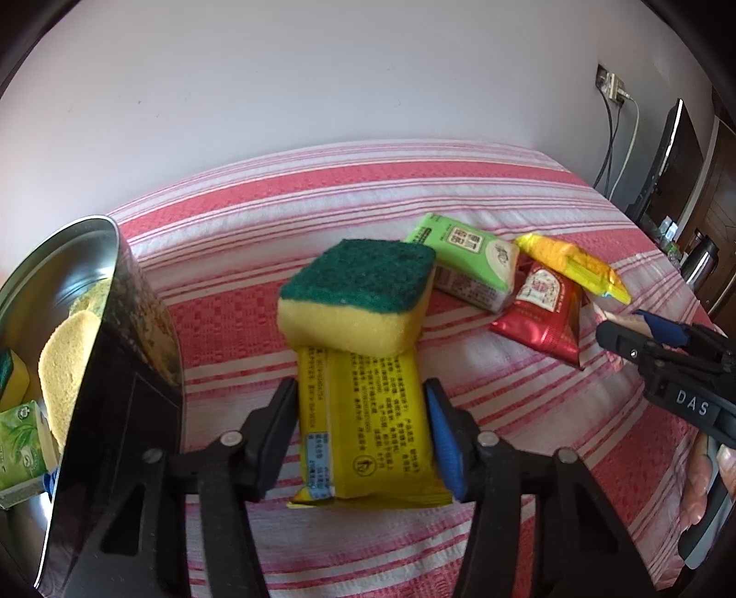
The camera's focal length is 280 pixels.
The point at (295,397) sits 10.3 cm from the camera.
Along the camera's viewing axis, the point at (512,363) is 13.0 cm out.
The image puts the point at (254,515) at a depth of 8.5 cm.
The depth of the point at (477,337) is 14.0 cm.
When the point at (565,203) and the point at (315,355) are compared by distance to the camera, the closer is the point at (315,355).
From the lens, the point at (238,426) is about 11.0 cm away.
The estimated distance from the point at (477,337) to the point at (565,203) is 28.0 cm.
